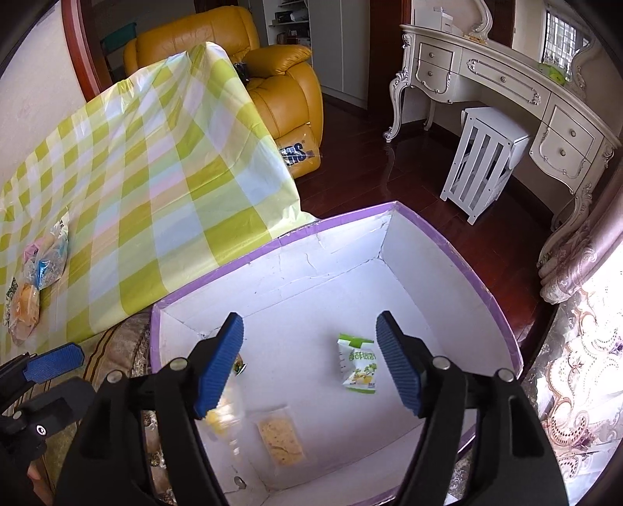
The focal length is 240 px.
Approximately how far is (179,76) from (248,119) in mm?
358

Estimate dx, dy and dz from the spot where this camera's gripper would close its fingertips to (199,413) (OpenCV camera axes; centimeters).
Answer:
(-3.6, 1.3, -7.2)

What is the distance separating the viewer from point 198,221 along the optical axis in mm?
230

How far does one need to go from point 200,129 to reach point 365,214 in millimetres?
268

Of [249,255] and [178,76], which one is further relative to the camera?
[178,76]

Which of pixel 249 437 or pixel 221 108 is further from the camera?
pixel 221 108

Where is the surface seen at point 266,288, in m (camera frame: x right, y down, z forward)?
(-0.055, 0.040, 0.294)

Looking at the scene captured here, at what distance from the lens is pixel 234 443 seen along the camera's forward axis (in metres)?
0.213

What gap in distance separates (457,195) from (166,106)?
1.158 meters

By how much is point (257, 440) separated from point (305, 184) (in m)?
1.103

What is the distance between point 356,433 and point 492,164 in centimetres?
106.2

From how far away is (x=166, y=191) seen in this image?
26.6 cm

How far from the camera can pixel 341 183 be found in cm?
115.5

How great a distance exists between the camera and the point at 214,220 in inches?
9.01

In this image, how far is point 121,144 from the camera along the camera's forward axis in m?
0.368

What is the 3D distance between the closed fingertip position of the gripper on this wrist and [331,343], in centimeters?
17.7

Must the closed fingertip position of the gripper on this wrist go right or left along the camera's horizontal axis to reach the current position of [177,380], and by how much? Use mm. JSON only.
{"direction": "left", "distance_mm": 45}

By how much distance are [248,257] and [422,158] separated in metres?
1.415

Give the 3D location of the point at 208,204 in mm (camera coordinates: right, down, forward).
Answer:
(-111, -56, 241)

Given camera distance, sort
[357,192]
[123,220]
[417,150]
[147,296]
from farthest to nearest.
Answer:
[417,150]
[357,192]
[123,220]
[147,296]

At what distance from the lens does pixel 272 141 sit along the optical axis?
0.237 meters

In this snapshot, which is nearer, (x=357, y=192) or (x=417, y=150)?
(x=357, y=192)

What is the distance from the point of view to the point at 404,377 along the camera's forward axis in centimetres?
7.5

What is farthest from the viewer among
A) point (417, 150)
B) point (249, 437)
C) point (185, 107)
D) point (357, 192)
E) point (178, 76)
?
point (417, 150)

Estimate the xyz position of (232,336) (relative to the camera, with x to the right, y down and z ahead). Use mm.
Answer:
(-35, 35, 99)

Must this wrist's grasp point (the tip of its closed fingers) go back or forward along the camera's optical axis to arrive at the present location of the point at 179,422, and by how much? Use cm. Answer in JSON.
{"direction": "back", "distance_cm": 8.3}

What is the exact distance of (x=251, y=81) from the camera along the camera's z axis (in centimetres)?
92.8
